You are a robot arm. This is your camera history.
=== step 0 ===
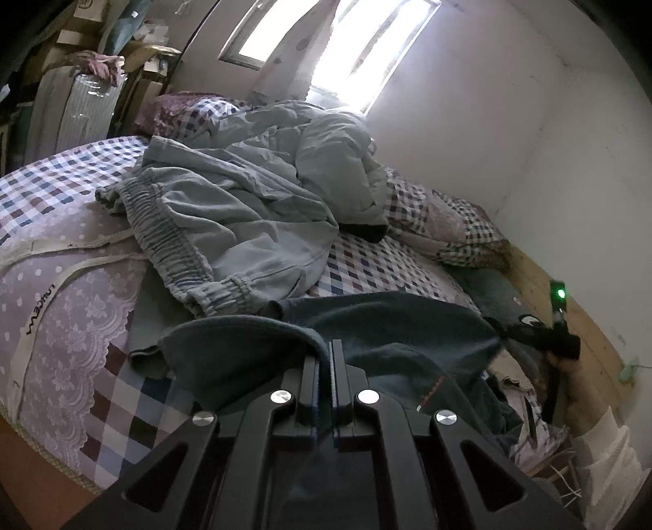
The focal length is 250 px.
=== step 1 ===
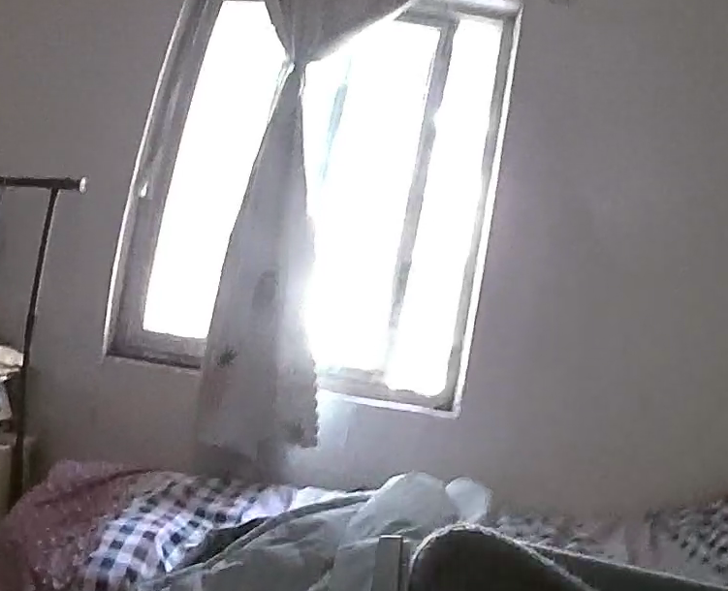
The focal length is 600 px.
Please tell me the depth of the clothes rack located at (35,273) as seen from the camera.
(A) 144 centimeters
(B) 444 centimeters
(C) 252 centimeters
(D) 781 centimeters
A
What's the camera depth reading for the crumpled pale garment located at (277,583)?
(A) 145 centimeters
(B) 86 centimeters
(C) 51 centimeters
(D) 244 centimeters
B
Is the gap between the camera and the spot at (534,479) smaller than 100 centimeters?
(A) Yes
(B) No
B
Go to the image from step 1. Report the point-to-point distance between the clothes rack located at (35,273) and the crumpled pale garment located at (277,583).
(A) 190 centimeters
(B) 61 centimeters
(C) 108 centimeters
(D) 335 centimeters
C
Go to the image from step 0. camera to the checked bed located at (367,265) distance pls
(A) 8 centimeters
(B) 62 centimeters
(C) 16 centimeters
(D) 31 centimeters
B
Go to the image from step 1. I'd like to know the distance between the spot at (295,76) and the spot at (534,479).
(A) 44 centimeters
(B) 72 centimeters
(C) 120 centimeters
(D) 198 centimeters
C
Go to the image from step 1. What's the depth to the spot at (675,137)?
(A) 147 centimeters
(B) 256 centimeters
A
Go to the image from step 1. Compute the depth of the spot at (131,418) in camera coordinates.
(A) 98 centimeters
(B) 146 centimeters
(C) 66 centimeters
B
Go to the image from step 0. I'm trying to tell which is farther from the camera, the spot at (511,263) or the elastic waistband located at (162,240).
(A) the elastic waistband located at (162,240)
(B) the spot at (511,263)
B
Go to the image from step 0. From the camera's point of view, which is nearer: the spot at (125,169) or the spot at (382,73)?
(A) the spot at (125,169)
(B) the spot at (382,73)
A
